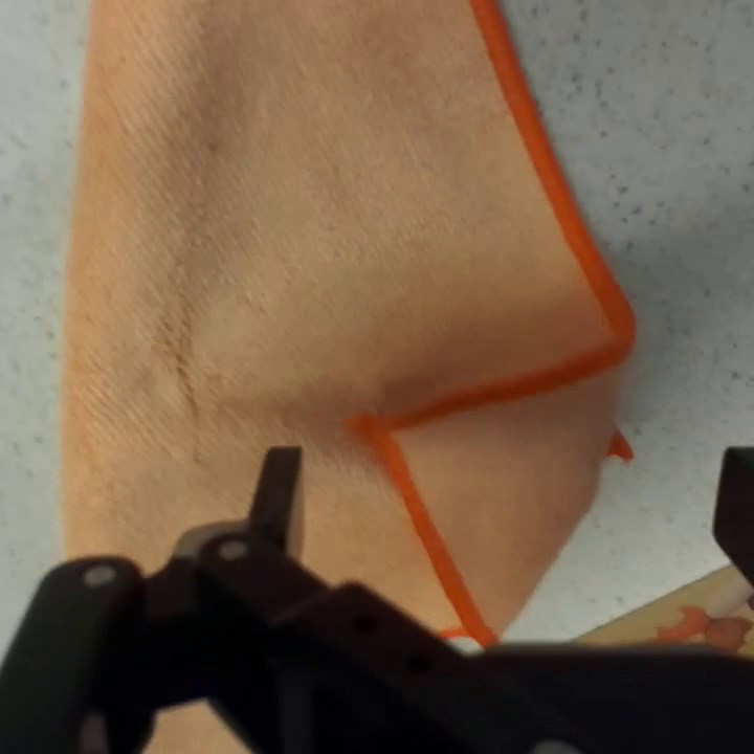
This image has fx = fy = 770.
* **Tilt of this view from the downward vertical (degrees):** 32
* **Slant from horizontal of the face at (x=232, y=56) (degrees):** 6
